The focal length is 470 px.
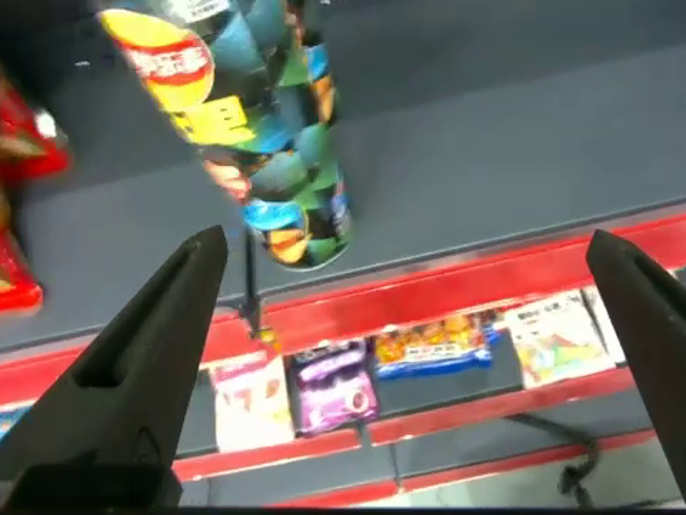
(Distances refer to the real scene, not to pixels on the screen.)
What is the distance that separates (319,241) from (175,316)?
19.4 centimetres

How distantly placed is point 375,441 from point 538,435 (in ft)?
1.63

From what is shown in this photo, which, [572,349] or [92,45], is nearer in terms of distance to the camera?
[92,45]

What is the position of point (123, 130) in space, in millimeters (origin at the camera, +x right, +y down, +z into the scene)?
(-190, -110, 421)

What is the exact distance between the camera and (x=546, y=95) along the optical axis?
34.9cm

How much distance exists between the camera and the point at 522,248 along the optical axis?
0.950ft

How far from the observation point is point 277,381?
681 mm

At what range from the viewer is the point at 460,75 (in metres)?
0.38

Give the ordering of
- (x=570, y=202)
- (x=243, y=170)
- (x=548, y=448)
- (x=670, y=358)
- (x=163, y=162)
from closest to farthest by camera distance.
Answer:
1. (x=670, y=358)
2. (x=243, y=170)
3. (x=570, y=202)
4. (x=163, y=162)
5. (x=548, y=448)

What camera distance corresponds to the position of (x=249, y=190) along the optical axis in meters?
0.24

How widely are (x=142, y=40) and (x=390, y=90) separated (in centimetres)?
24.2

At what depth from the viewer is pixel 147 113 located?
0.43m

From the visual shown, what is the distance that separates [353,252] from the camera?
31.1 centimetres

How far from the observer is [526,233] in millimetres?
293

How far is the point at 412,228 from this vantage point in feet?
1.02

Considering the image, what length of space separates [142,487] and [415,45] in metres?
0.42

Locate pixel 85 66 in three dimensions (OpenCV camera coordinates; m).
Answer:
(-0.250, -0.186, 0.476)

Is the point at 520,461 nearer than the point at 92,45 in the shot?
No

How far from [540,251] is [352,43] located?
0.855 ft

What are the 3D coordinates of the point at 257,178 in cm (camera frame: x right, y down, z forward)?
(-4.2, -3.9, 23.7)

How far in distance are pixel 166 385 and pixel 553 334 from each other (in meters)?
0.64

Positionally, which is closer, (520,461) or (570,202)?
(570,202)

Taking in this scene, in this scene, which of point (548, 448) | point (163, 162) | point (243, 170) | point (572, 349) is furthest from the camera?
point (548, 448)
